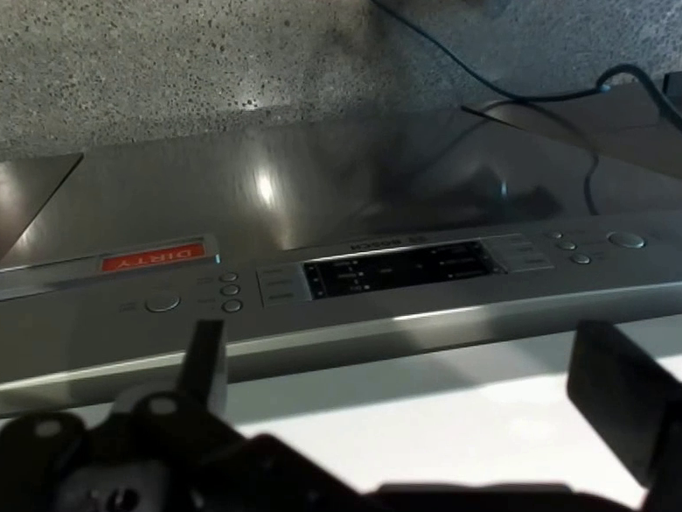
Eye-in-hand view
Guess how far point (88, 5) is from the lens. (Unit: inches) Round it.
39 inches

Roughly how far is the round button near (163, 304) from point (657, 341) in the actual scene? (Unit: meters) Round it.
0.28 meters

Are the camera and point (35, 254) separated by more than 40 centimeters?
Yes

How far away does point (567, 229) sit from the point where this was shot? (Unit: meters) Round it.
0.45 meters

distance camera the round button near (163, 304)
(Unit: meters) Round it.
0.38 meters

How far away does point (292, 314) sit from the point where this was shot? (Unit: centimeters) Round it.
37 centimeters

